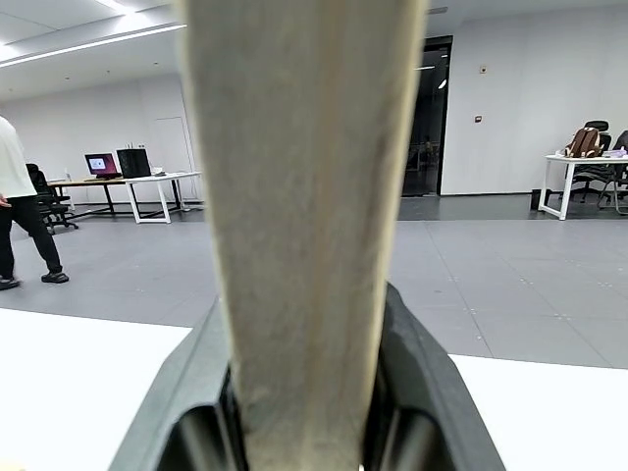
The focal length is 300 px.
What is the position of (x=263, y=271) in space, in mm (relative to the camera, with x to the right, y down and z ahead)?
(-8, 3, 49)

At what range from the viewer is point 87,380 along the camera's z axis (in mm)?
399

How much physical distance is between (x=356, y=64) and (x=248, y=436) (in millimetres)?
70

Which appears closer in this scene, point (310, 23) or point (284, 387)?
point (310, 23)

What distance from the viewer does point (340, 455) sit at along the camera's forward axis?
0.211 ft

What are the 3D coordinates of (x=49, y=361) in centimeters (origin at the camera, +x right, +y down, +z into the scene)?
(-39.0, 16.1, 43.8)

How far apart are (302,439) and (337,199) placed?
0.168 feet

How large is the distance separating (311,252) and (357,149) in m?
0.017

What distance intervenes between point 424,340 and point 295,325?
1.22 inches

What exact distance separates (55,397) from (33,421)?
0.038 meters

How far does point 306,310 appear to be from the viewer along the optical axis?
5.2 cm

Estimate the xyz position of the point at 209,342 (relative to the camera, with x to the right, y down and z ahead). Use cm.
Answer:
(-2.3, 2.0, 6.5)

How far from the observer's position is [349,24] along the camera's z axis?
0.037 meters

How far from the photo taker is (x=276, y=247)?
0.047 m

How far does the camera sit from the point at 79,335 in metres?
0.504

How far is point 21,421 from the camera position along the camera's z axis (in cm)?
33.2

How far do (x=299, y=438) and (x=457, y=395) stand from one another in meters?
0.033

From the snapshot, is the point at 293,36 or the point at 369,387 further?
the point at 369,387

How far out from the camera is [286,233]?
0.046m

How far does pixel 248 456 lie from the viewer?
0.213 ft

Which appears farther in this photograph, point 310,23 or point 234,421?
point 234,421
